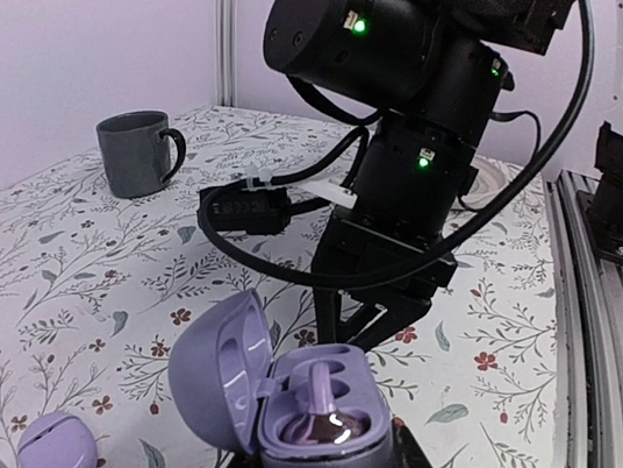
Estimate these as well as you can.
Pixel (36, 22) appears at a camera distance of 43.5cm.
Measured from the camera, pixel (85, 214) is 41.3cm away.
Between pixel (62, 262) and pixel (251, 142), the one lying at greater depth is pixel (251, 142).
